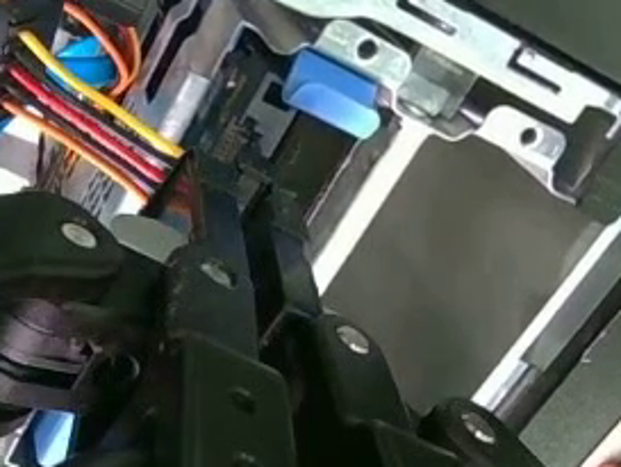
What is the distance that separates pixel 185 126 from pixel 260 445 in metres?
0.090

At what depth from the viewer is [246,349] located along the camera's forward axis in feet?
0.361

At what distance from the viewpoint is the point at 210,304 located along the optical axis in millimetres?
116

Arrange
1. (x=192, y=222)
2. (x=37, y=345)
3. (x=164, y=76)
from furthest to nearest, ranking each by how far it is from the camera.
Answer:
(x=164, y=76), (x=192, y=222), (x=37, y=345)

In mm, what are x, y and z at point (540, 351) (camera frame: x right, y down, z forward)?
(44, 23, 184)

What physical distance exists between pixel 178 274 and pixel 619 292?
9.3 centimetres

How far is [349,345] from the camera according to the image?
132 millimetres

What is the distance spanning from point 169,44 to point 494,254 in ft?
0.308

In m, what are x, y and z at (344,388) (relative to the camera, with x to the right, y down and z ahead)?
(0.004, 0.020, 0.119)

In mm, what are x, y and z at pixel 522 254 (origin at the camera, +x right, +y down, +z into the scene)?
(48, 5, 220)

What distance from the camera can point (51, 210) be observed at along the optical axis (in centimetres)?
11.4

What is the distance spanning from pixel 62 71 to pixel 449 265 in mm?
127

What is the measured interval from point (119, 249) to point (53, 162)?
0.452 ft

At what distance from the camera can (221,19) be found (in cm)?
16.9

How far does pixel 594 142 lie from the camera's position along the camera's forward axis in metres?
0.166

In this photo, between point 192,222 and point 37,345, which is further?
point 192,222

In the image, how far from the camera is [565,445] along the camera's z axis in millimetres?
188

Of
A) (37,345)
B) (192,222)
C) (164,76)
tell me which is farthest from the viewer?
(164,76)

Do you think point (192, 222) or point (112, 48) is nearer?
point (192, 222)

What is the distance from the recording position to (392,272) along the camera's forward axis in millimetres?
274

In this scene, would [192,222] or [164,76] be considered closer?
[192,222]

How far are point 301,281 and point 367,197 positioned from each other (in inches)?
1.35

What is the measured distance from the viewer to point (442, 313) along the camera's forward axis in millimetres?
240
